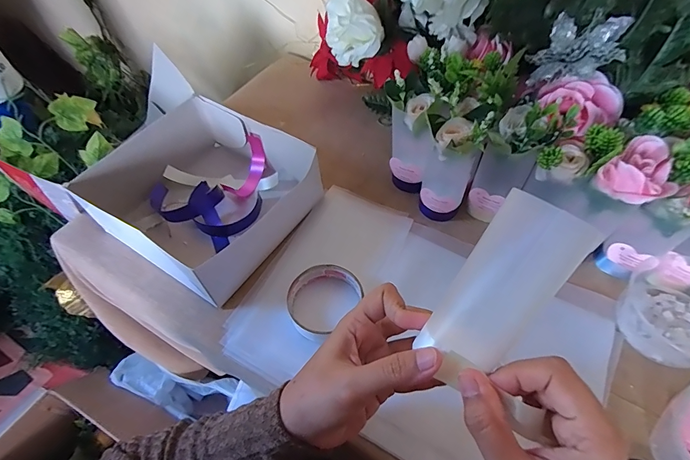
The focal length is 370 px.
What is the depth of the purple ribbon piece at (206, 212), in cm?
47.5
